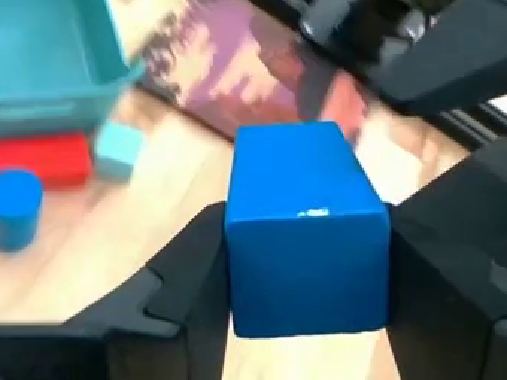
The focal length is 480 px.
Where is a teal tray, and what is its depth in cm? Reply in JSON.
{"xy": [2, 40], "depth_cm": 37.6}
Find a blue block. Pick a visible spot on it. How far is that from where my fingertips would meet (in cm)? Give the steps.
Where the fingertips would meet: at (294, 232), depth ≈ 10.9 cm
Blue block: at (306, 212), depth ≈ 8.6 cm
Ahead = object depth − fingertip depth = 8.6 − 10.9 = -2.3 cm
Right of the fingertips ≈ 0.0 cm
Down from the fingertips ≈ -0.7 cm
Straight-line distance = √(ahead² + right² + down²) = √((-2.3)² + 0.0² + (-0.7)²) = 2.4 cm
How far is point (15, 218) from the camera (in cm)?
27.2
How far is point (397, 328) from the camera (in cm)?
8.6
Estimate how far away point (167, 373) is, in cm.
5.7
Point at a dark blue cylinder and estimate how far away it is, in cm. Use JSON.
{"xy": [15, 187], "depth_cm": 27.7}
